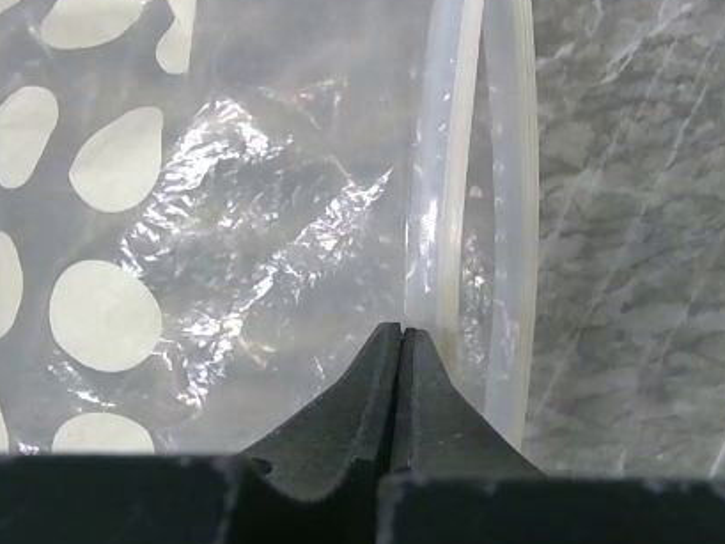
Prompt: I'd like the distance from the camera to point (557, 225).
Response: Somewhere near 0.274 meters.

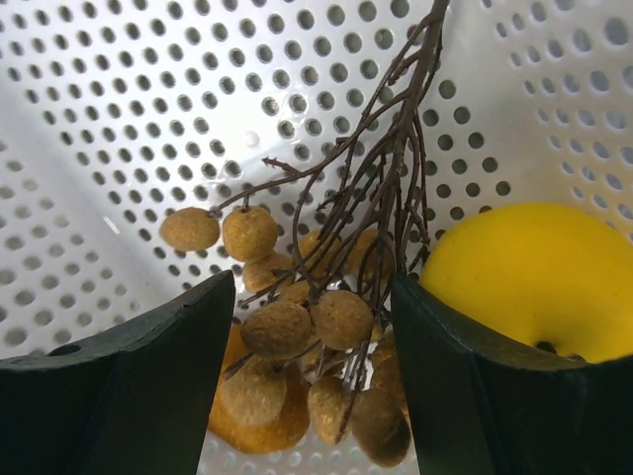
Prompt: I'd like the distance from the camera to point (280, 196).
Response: Somewhere near 0.183 meters.

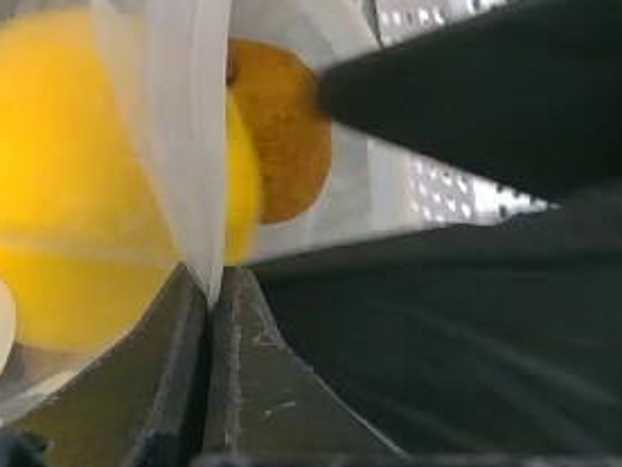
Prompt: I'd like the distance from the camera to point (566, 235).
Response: Somewhere near 0.130 meters.

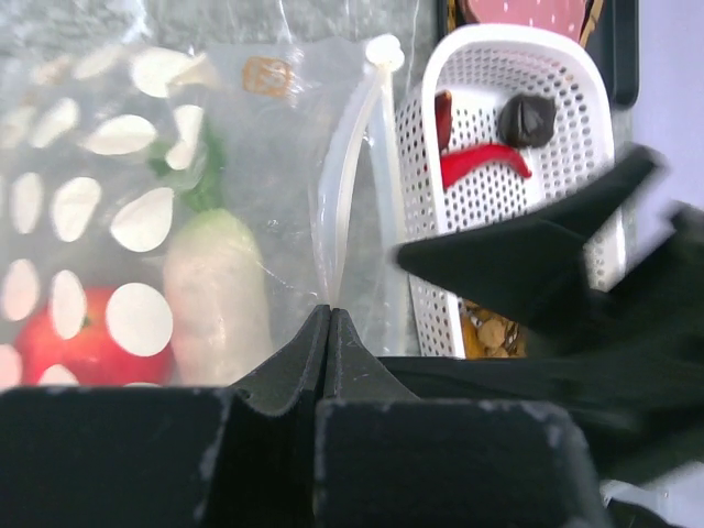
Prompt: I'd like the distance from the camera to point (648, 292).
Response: Somewhere near 0.140 meters.

